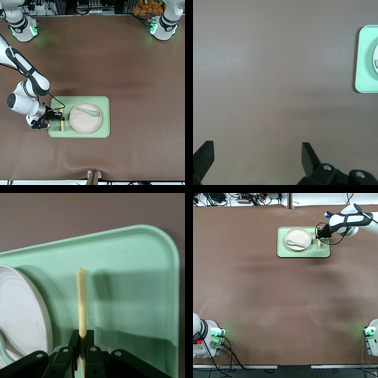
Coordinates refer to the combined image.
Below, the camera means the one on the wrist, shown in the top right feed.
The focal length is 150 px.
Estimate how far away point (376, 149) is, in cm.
66.0
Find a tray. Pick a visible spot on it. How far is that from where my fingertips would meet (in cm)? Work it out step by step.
Where the fingertips would meet: at (258, 150), depth ≈ 16.4 cm
Tray: at (365, 61), depth ≈ 60.2 cm
Ahead = object depth - fingertip depth = 60.2 - 16.4 = 43.8 cm
Right of the fingertips ≈ 41.1 cm
Down from the fingertips ≈ -19.5 cm
Total distance = √(ahead² + right² + down²) = √(43.8² + 41.1² + (-19.5)²) = 63.1 cm
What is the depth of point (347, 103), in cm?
63.2
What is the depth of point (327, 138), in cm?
65.3
